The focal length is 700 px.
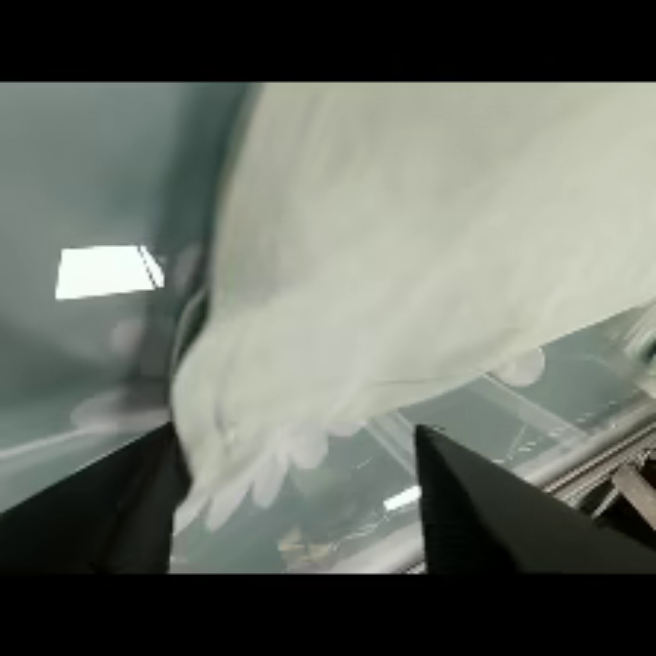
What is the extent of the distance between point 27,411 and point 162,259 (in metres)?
0.043

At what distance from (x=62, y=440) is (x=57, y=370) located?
2.1 centimetres

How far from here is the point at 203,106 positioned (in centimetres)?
12.8

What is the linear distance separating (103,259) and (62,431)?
4.5 centimetres

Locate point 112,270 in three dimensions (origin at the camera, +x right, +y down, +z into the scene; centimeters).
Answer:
(-3.8, -1.3, 13.8)

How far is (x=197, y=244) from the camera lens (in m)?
0.147

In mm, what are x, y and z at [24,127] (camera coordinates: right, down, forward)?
(-44, -33, 110)

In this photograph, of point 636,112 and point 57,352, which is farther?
point 636,112

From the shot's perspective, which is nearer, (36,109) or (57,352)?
(36,109)

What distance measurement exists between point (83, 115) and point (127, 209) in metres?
0.020

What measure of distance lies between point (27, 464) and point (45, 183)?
2.73 inches

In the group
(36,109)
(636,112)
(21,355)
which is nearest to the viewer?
(36,109)

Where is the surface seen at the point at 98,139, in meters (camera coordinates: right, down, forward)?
(-0.035, -0.034, 0.119)

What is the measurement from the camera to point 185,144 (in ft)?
0.428

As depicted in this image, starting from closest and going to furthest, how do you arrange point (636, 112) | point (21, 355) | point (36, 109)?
point (36, 109) → point (21, 355) → point (636, 112)

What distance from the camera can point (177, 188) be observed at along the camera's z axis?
0.135 meters

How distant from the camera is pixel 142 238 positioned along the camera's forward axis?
13.8 cm

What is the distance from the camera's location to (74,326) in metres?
0.142

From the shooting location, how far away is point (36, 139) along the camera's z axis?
11.3 centimetres

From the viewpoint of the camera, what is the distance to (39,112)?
11.0 centimetres

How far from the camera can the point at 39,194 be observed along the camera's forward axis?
119mm

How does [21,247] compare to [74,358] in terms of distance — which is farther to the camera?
[74,358]
